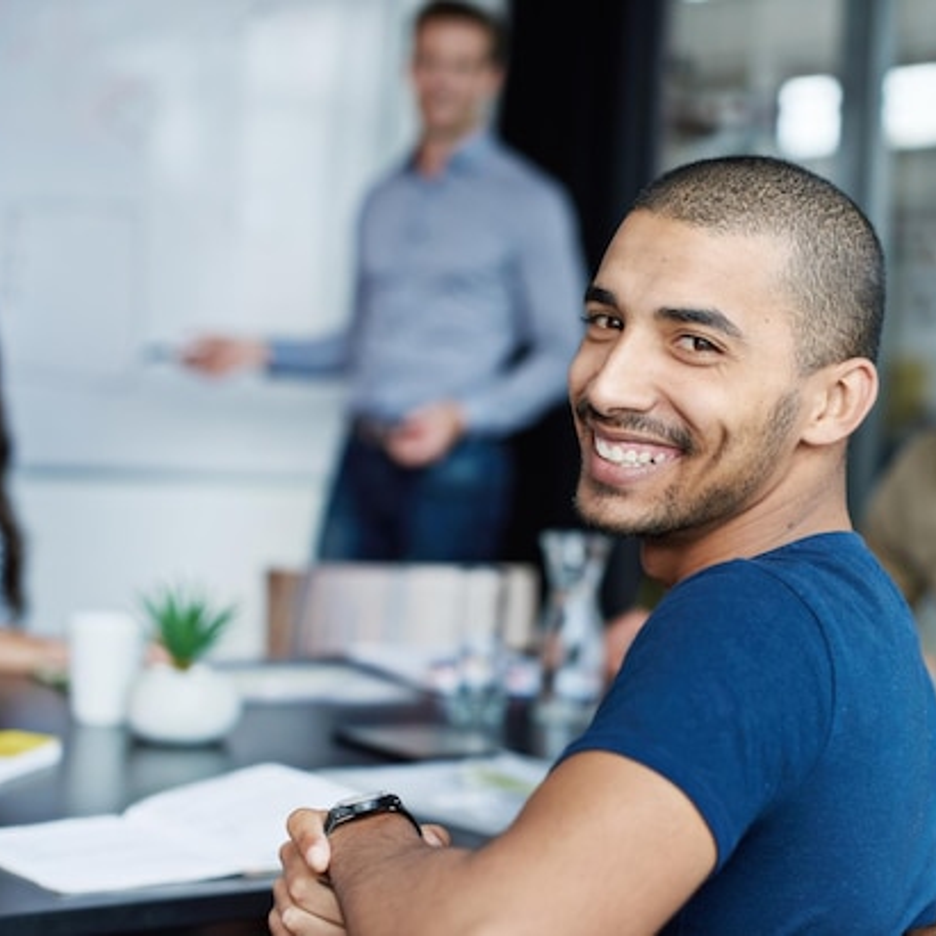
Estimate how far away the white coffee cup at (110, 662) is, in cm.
217.0
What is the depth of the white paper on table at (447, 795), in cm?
190.3
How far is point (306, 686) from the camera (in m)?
2.54
